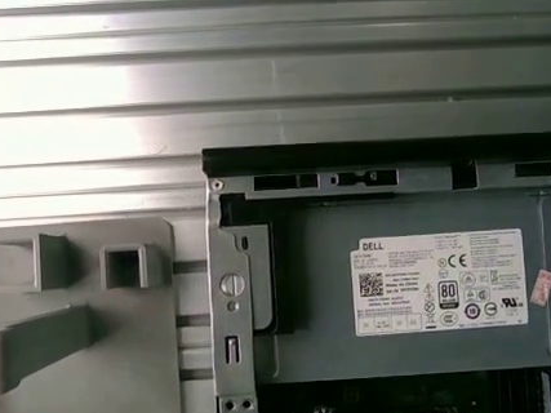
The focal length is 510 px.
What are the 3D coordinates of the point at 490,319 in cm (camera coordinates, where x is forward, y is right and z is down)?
(22.2, 9.5, 5.0)

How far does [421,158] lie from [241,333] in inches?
4.12

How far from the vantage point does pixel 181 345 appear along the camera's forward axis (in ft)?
1.214

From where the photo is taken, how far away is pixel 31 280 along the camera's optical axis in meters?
0.363

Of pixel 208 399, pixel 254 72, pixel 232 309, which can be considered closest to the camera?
pixel 232 309

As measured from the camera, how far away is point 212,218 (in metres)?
0.211

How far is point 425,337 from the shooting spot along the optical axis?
0.221m

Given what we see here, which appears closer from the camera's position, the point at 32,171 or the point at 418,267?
the point at 418,267

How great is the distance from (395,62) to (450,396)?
0.250 m

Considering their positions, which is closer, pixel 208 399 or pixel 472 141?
pixel 472 141

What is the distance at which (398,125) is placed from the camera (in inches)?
15.32

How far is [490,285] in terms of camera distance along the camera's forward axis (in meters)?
0.224

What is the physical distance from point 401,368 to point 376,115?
0.723 ft

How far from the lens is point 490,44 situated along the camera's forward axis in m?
0.397

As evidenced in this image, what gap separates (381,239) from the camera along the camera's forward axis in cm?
22.4

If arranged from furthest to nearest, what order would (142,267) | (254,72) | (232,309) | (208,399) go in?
(254,72) → (208,399) → (142,267) → (232,309)

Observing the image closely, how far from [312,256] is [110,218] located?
207 millimetres

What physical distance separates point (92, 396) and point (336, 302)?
0.230 meters

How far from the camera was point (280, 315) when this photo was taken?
0.217 m

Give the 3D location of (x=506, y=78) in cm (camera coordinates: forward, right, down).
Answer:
(39.5, 17.5, -9.7)

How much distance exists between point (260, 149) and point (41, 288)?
20.3cm

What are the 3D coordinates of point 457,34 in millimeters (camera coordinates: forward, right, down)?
(397, 138, -130)

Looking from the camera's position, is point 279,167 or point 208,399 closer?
point 279,167
